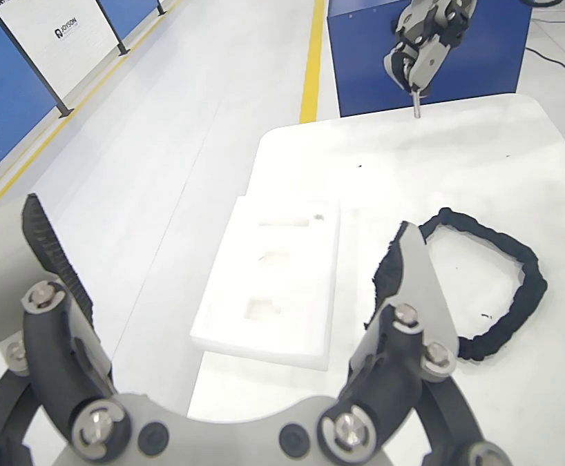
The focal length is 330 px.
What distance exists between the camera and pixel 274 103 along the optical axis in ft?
6.98

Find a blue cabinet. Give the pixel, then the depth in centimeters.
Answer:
[490,44], 73.2 centimeters

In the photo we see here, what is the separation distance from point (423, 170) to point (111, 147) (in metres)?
2.33

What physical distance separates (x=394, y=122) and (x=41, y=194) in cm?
242.6

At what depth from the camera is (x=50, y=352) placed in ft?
0.21

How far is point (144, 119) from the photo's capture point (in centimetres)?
247.6

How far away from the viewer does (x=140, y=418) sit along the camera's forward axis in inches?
2.36

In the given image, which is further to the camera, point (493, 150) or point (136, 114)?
point (136, 114)

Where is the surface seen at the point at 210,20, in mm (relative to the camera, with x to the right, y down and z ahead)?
(-833, -2537, 3651)

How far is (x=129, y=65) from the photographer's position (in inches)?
134.81

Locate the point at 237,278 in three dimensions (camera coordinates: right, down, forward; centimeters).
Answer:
(-7.4, 7.6, 55.3)

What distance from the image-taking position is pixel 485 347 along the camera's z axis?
0.43m

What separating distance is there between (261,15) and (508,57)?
3233mm

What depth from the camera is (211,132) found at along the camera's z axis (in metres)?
2.08

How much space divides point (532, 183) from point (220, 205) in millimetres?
1261

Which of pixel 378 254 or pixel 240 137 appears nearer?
pixel 378 254

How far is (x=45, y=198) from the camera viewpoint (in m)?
2.09

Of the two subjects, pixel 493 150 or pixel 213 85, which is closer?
pixel 493 150
